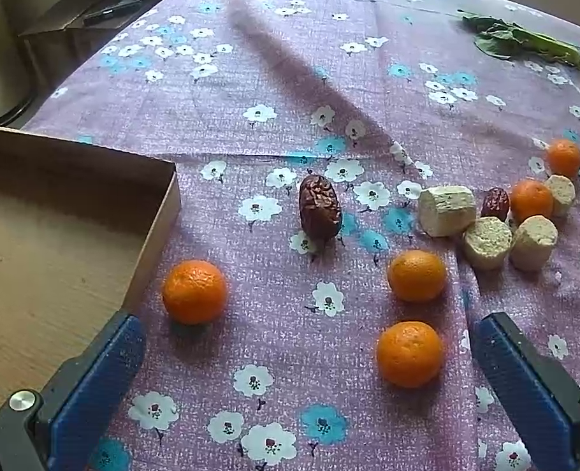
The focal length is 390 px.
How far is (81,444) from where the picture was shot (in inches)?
2.80

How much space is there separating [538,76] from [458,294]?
342mm

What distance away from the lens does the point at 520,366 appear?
0.08 m

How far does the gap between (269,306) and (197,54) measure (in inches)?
11.46

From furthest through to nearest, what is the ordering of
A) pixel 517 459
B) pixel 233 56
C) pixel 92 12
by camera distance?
pixel 92 12 > pixel 233 56 > pixel 517 459

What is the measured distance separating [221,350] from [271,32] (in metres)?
0.31

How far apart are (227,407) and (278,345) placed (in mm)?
45

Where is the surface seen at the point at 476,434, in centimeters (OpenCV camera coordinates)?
(9.4, 10.6, 16.8)

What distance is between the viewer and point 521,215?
0.795 ft

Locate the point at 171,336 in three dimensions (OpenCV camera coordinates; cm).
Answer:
(-6.8, 5.9, 21.4)

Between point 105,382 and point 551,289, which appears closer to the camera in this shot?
point 105,382

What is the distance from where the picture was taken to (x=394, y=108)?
0.32 metres

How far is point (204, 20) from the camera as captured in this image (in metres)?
0.42

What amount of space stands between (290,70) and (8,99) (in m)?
1.80

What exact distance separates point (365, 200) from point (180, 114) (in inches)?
7.00

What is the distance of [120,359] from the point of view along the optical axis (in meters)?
0.10

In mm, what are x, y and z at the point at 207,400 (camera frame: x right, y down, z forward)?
(-44, 88, 192)

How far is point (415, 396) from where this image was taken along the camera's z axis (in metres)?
0.19

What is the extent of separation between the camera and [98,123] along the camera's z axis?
0.31 m

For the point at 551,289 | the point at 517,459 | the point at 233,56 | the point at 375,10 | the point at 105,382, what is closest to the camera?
the point at 105,382

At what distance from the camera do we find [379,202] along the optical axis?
265mm

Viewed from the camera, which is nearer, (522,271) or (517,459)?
(517,459)
